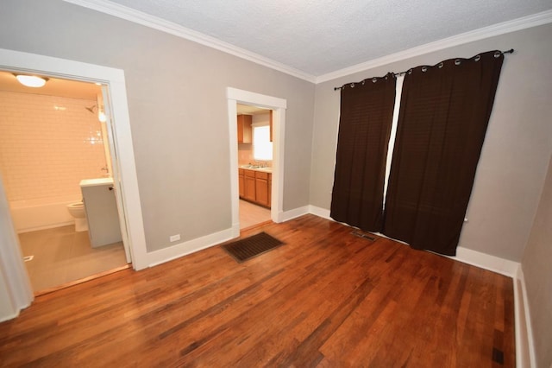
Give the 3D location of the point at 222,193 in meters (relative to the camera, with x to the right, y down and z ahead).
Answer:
(-0.77, 0.13, 2.79)

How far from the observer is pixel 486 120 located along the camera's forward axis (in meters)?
2.12

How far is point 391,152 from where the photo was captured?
112 inches

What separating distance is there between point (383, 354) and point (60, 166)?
570cm

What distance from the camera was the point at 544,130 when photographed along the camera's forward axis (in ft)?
6.22

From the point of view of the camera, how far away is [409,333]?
4.95 feet

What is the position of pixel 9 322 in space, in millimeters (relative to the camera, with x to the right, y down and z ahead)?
(-2145, 1112, 1543)

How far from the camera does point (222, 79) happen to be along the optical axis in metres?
2.48

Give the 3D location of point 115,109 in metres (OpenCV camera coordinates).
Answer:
(-1.55, -0.72, 1.85)

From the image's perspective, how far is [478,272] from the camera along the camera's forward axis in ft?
7.38

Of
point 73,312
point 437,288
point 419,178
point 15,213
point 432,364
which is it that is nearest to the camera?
point 432,364

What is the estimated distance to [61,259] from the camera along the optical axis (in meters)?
2.40

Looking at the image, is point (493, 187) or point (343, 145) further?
point (343, 145)

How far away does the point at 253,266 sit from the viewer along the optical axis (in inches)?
91.5

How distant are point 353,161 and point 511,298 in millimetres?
2257

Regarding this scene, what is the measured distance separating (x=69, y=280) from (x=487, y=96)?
490cm

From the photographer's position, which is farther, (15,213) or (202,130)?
(15,213)

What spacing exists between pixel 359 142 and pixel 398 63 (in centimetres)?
116

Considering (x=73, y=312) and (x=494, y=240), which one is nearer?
(x=73, y=312)

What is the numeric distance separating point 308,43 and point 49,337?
12.1 ft

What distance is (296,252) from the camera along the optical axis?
2.64 m

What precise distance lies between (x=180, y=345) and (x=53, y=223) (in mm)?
3885

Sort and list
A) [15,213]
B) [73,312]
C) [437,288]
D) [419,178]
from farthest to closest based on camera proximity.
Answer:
[15,213]
[419,178]
[437,288]
[73,312]
